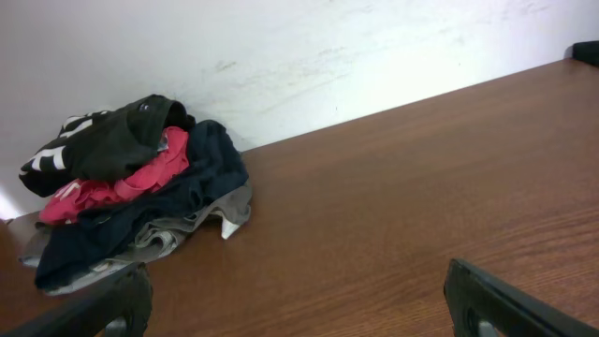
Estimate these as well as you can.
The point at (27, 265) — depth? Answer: 422 mm
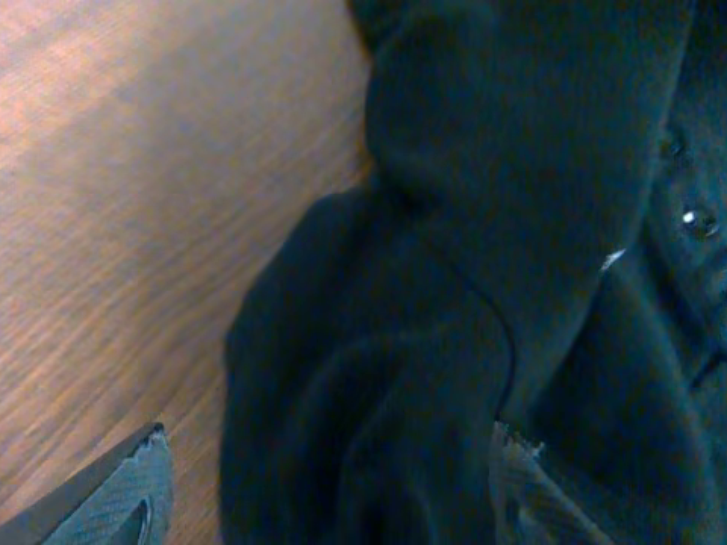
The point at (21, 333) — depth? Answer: 141 mm
